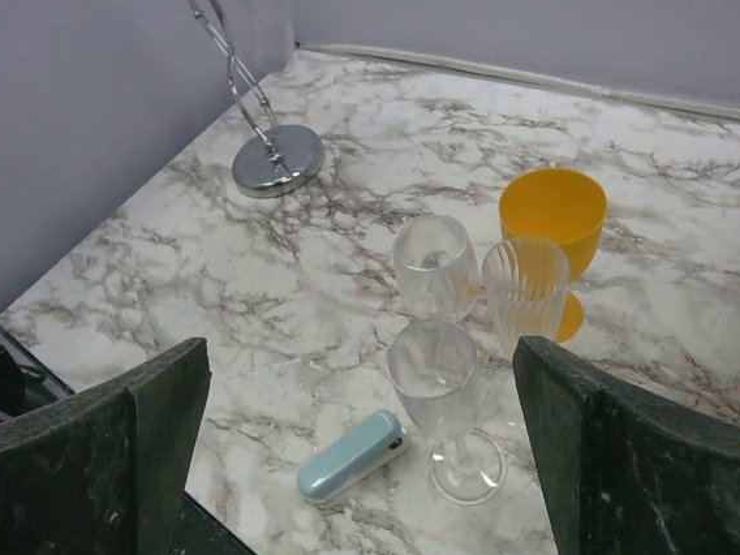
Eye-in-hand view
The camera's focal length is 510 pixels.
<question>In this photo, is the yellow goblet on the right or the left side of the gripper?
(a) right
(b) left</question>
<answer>(a) right</answer>
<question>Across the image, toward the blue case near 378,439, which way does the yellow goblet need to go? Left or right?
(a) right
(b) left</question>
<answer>(b) left</answer>
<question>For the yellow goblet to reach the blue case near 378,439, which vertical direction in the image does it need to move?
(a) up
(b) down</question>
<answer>(b) down</answer>
